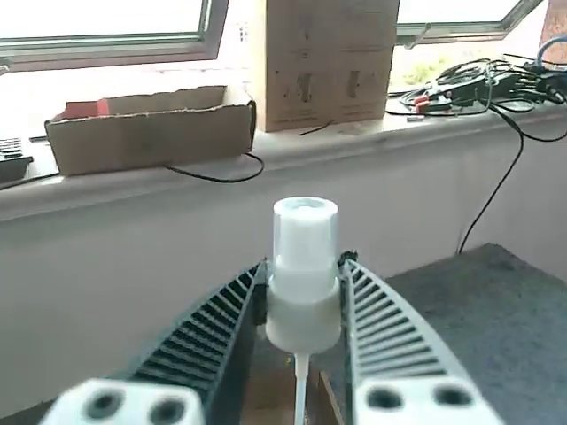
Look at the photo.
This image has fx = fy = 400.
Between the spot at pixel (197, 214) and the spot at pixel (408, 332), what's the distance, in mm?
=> 396 mm
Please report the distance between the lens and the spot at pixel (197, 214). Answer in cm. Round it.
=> 47 cm
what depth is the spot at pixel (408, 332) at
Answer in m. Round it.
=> 0.09 m
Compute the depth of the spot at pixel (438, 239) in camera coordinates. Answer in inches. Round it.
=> 27 in
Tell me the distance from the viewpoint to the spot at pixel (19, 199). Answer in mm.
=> 349 mm
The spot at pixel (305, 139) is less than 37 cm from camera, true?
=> no
